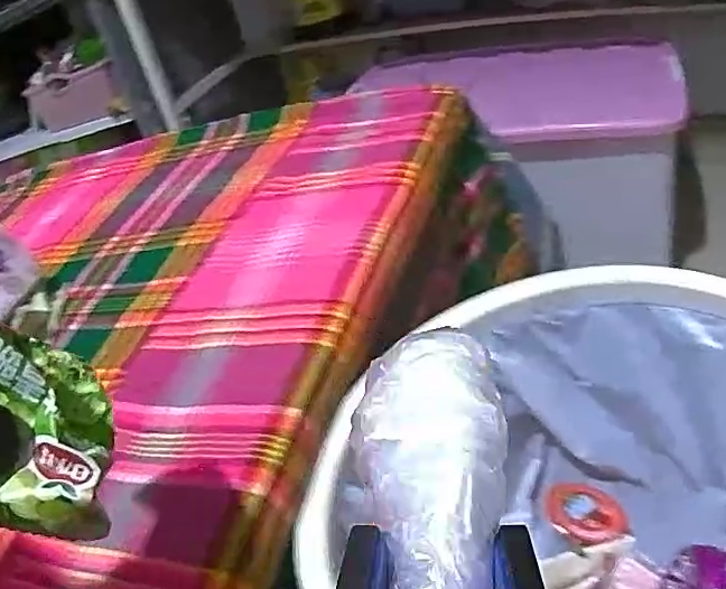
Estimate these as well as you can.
As far as I can tell, the spot at pixel <28, 216> is 23.0 inches from the camera.
Measured point to point, the spot at pixel <393, 112> and the spot at pixel <198, 392> are 11.0 inches apart.
In the comparison between the spot at pixel <638, 405> and the spot at pixel <393, 112>, the closer to the camera is the spot at pixel <638, 405>.
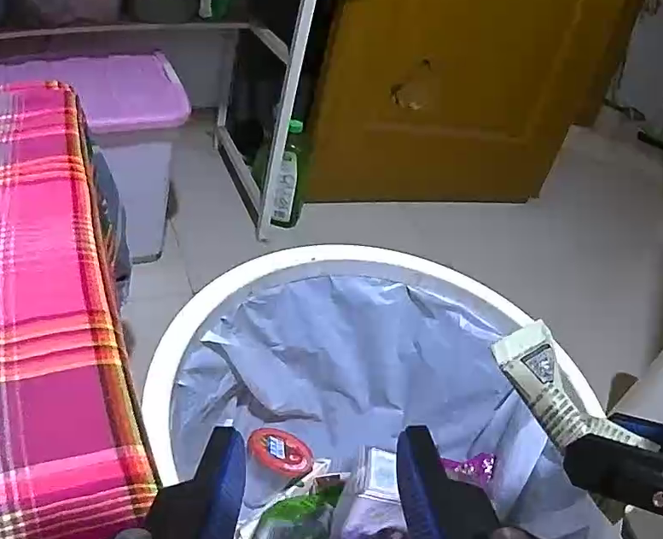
As far as I can tell, the spot at pixel <648, 166> is 96.7 inches from the camera.
Measured point to point, the spot at pixel <584, 144> and the spot at pixel <648, 166> are 20.1 inches apart.
In the comparison between the spot at pixel <344, 288> and the spot at pixel <593, 344>, the closer to the camera is the spot at pixel <344, 288>.
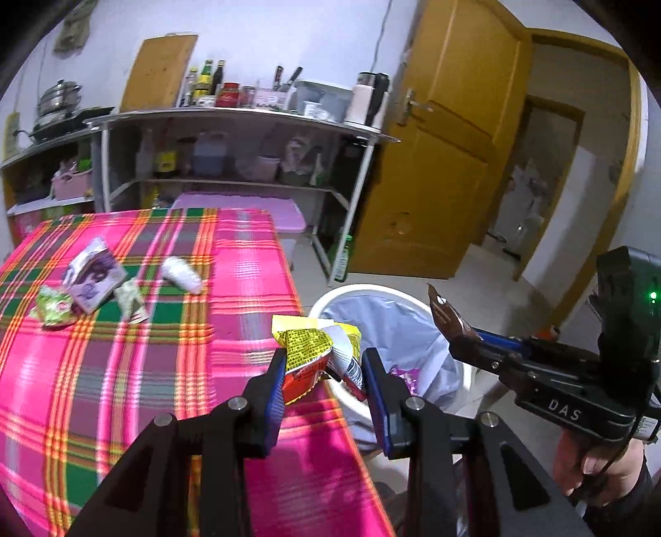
As far as I can tell, the spot at pixel <508, 207> is 97.4 inches from the camera.
Measured point to point, the spot at pixel <380, 232> and the spot at pixel <508, 207> are 97.2 inches apart.
In the comparison between the spot at pixel <380, 431> and the spot at pixel <510, 292>, the closer to the camera is the spot at pixel <380, 431>.
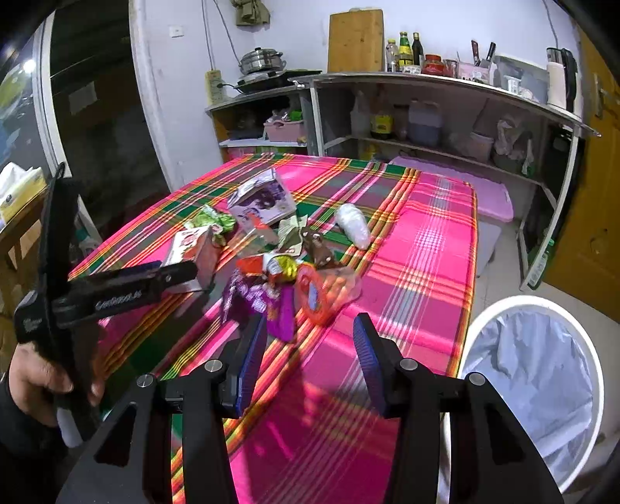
As far as I can tell, the spot at pixel <228, 127> is 49.3 inches from the camera.
Measured point to point, the spot at pixel <475, 125> and the spot at pixel <465, 232> are 40.6 inches apart.
In the comparison between the spot at pixel <327, 347> and the spot at pixel <388, 208>, the closer to the camera is the spot at pixel <327, 347>.
